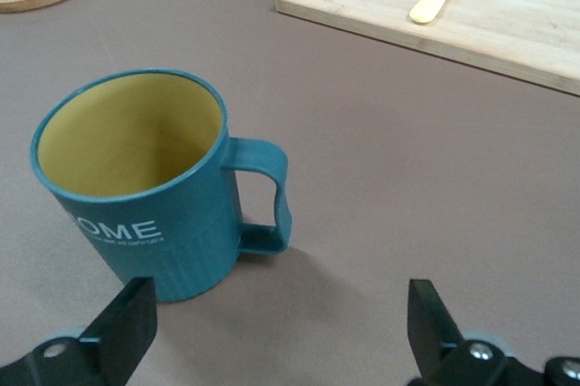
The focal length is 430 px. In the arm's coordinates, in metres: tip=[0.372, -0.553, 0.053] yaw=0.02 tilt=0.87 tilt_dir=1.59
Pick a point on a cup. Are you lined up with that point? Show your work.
Cup: at (136, 154)
Going straight down, the gripper lands at: (289, 359)
Gap right in the picture: about -0.088 m
Gap up in the picture: about 0.098 m
Picture right, in the arm's axes = (cos(yaw), sin(yaw)) = (cos(0.02), sin(0.02)) = (1.000, 0.020)
Picture up, in the arm's axes = (-sin(yaw), cos(yaw)) = (-0.020, 1.000)
Move = gap right * picture right + gap up * picture up = -0.088 * (1.000, 0.020) + 0.098 * (-0.020, 1.000) = (-0.090, 0.096) m
New position = tip + move = (0.372, -0.553) + (-0.090, 0.096) = (0.282, -0.457) m
Length of the move = sqrt((-0.090)^2 + 0.096^2) = 0.132 m
Lined up (within 0.02 m)? 0.132 >= 0.02, so no
